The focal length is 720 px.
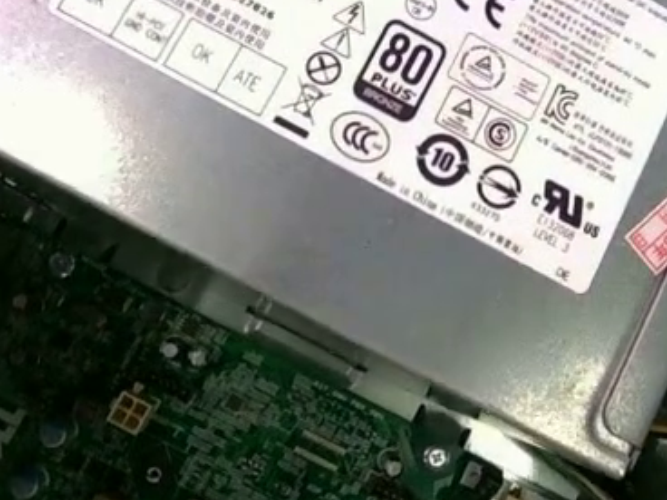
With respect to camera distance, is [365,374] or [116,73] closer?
[116,73]

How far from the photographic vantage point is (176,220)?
9.1cm

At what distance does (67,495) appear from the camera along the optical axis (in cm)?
22.0

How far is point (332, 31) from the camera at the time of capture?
95 millimetres

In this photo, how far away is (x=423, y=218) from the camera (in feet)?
0.305

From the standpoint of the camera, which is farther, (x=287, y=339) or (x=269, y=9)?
(x=287, y=339)

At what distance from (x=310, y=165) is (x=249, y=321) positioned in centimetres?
14.9

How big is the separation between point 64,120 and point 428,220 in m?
0.047

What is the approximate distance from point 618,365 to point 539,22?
0.157 feet

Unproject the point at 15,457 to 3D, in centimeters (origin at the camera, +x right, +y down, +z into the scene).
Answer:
(-9.6, 6.3, 22.1)

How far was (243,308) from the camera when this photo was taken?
0.237m

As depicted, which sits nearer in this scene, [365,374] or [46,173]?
[46,173]

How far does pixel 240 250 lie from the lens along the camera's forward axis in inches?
3.59

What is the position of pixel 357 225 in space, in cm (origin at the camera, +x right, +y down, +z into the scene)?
(0.3, -0.3, 9.2)

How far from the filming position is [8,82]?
0.092 m

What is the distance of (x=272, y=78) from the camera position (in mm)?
94

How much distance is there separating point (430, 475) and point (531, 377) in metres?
0.149

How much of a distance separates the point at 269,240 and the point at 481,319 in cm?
2.9

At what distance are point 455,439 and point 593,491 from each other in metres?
0.048

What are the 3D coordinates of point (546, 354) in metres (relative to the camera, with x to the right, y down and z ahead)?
(0.028, 0.014, 0.092)

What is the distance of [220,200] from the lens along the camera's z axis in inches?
3.61
